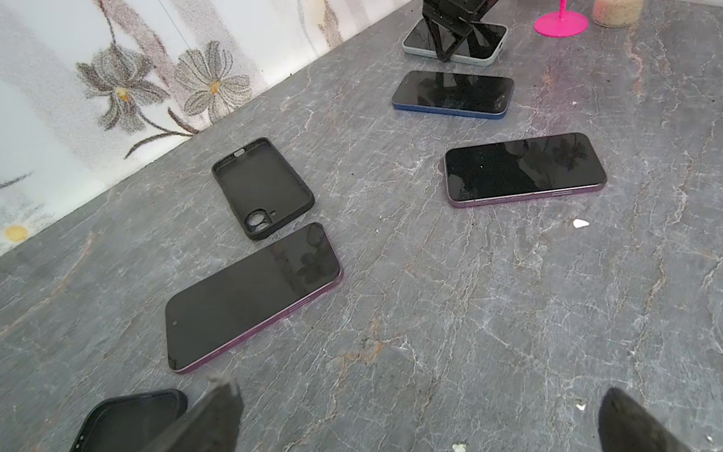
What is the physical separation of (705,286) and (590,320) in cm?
8.6

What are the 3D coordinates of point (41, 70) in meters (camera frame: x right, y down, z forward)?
(-0.357, -0.168, 0.462)

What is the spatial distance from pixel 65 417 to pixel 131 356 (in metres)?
0.052

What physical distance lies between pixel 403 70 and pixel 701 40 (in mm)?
383

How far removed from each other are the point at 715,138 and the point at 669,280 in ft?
0.545

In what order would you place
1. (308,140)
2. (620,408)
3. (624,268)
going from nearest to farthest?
(620,408)
(624,268)
(308,140)

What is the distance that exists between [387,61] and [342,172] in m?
0.225

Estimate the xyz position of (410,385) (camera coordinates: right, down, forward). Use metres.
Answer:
(0.036, 0.102, 0.256)

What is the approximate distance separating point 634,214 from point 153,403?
15.87 inches

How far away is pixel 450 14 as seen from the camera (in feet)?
1.326

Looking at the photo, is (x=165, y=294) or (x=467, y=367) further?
(x=165, y=294)

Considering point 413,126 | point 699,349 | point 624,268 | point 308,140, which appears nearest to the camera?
point 699,349

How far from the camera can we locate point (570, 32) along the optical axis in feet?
1.468

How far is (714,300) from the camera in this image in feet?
0.718

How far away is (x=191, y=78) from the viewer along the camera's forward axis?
549 mm

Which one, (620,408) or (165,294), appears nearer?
(620,408)

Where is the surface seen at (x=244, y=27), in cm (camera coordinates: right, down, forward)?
(-17.1, -28.2, 55.6)

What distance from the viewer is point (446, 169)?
0.351 meters

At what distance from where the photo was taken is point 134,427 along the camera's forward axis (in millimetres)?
300

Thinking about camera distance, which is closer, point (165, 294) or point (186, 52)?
point (165, 294)

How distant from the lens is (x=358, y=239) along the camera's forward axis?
1.132 feet

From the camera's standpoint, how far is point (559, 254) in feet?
0.897

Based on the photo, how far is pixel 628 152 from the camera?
309mm
